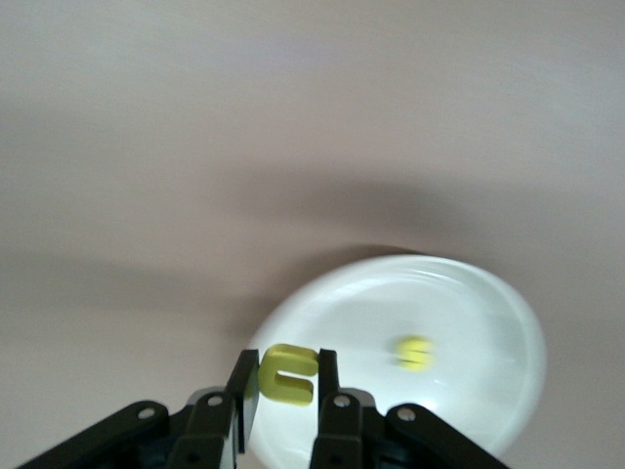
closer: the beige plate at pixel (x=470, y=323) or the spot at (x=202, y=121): spot at (x=202, y=121)
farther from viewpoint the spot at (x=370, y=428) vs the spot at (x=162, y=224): spot at (x=162, y=224)
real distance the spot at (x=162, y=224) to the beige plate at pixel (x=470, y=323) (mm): 214
